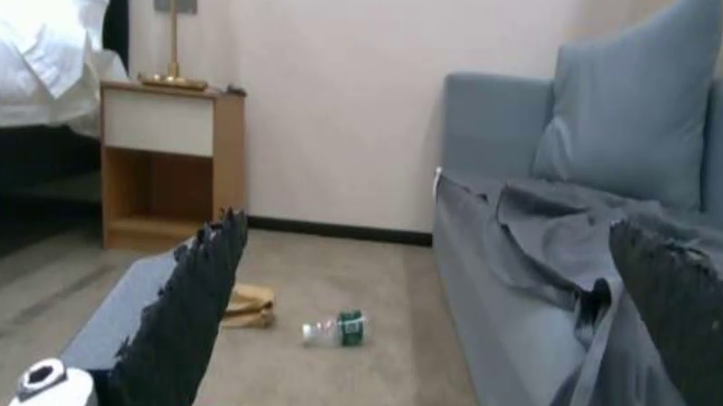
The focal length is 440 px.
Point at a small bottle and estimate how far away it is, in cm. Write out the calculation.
Position in the image: (343, 329)
Opposite edges: (302, 328), (364, 328)
Apparent size = 364 - 302 = 62 px
True size ≈ 15.4 cm
Distance from the camera = focal length × true size / apparent size = 440 × 15.4 / 62 = 109.3 cm
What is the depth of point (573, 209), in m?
0.893
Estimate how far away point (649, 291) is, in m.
0.107
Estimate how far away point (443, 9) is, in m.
1.806
